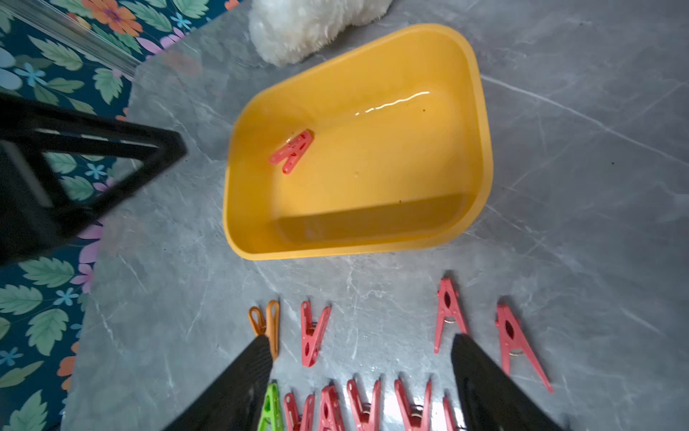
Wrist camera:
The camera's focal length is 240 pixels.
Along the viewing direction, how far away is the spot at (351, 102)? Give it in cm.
26.0

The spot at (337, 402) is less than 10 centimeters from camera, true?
nope

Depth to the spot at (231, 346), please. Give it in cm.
29.3

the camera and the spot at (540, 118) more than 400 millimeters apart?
nope

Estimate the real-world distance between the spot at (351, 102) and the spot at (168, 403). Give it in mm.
429

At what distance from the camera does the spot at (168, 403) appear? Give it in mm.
320

